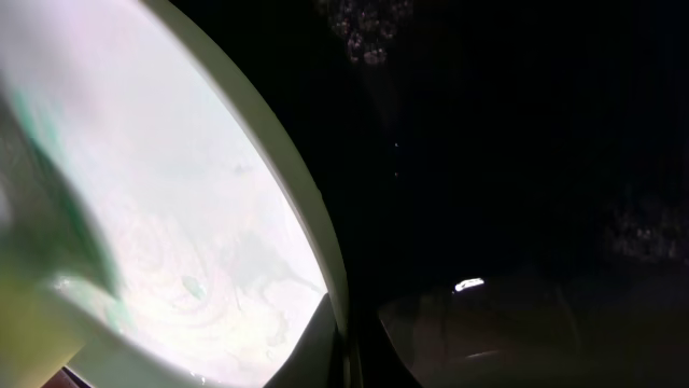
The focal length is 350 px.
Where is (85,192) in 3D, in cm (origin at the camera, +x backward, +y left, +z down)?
(-12.3, 9.1, 0.0)

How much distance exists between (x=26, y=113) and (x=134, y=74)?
0.059 metres

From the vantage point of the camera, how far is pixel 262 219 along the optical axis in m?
0.095

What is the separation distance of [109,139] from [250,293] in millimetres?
64

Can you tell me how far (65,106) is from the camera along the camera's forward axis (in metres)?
0.106

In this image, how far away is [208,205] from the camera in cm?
10.1

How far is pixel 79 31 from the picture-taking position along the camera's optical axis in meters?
0.091

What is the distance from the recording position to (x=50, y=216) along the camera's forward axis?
14.0cm

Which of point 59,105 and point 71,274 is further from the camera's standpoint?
point 71,274

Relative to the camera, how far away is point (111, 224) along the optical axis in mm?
126

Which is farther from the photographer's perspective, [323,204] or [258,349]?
[258,349]

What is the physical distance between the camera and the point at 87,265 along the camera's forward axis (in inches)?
5.81

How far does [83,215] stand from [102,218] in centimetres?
1.1

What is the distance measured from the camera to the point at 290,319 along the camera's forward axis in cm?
11.0

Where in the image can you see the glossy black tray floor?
[517, 162]

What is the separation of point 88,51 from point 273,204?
0.212 ft

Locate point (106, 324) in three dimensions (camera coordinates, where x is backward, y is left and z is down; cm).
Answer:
(-15.9, 10.8, 6.1)
